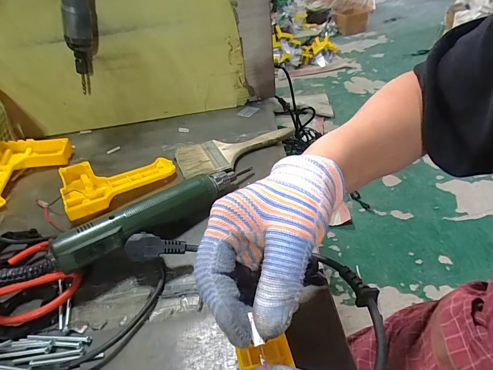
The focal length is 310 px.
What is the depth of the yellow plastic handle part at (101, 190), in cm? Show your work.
Edges: (61, 196), (174, 164)
Physical span parallel to the image plane ≈ 17.1 cm
Span in pixels = sqrt((174 - 61)^2 + (196 - 164)^2) = 117 px
Depth = focal length * physical span / span in pixels = 310 * 17.1 / 117 = 45.3 cm
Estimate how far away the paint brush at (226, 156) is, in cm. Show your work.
Edges: (174, 156), (293, 131)
Physical span parallel to the image plane ≈ 18.6 cm
Span in pixels = sqrt((293 - 174)^2 + (156 - 131)^2) = 122 px
Depth = focal length * physical span / span in pixels = 310 * 18.6 / 122 = 47.3 cm
